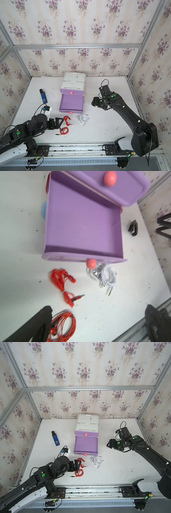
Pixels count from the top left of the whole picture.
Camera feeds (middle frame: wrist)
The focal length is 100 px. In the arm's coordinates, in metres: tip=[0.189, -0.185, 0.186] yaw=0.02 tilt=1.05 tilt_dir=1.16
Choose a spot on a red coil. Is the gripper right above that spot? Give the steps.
Red coil: pixel (64, 326)
Going straight down, the gripper lands at: (54, 306)
Error right in the picture ≈ 0.029 m
Error up in the picture ≈ -0.040 m
Picture right, in the arm's axes = (cos(yaw), sin(yaw)) = (cos(0.02), sin(0.02)) = (1.000, 0.020)
Picture up, in the arm's axes = (-sin(yaw), cos(yaw)) = (-0.020, 1.000)
Move = error right × picture right + error up × picture up = 0.029 × (1.000, 0.020) + (-0.040) × (-0.020, 1.000) = (0.030, -0.039) m
Goal = tip + move = (0.189, -0.185) + (0.030, -0.039) = (0.219, -0.224) m
Length of the move = √(0.030² + (-0.039)²) = 0.049 m
Lined up (within 0.02 m)? 0.049 ≥ 0.02, so no
